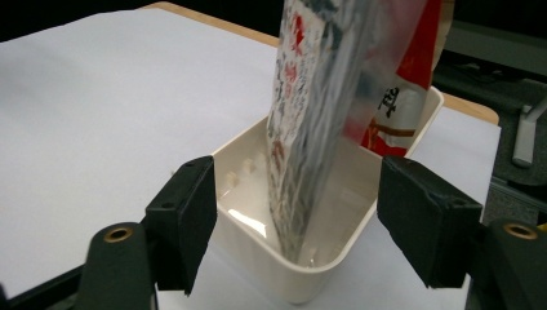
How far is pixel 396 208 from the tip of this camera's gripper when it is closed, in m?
0.040

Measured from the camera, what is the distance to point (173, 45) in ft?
1.703

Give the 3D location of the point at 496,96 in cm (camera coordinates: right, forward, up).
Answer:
(133.1, 166.2, 35.1)

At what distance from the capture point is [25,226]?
257 millimetres

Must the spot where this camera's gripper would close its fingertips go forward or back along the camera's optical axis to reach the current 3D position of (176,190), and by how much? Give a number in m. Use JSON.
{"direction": "back", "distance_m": 0.037}

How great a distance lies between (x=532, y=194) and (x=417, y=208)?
1477 millimetres

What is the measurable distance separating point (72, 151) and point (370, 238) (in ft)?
1.117

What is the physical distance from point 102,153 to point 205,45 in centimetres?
29.3

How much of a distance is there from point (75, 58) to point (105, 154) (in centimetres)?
26.0

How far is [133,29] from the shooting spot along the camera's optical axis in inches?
22.23

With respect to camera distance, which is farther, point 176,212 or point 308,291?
point 308,291

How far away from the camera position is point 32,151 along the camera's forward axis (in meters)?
0.322

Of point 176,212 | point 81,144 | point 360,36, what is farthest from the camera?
point 81,144

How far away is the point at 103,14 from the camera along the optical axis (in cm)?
60.7

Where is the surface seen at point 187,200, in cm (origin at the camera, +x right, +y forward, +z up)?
(-2.2, 7.2, -1.2)

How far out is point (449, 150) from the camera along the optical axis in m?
0.349

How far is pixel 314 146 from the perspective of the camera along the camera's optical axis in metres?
0.152

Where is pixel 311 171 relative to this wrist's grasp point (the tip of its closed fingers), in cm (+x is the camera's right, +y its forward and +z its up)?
(1.3, 4.6, -0.3)

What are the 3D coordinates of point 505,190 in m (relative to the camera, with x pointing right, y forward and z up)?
(0.966, 1.159, -0.148)

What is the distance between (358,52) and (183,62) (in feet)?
1.384

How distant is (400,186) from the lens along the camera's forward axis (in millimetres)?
85

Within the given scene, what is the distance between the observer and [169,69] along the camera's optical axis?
0.461 metres

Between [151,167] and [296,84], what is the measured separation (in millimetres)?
211

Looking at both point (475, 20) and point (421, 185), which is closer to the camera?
point (421, 185)

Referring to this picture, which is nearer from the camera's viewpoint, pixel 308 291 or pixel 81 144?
pixel 308 291

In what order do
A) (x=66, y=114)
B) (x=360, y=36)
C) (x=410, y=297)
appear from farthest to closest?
(x=66, y=114), (x=410, y=297), (x=360, y=36)

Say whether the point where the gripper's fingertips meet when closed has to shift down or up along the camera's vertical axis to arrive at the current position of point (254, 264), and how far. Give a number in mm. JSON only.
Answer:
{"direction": "down", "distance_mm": 72}
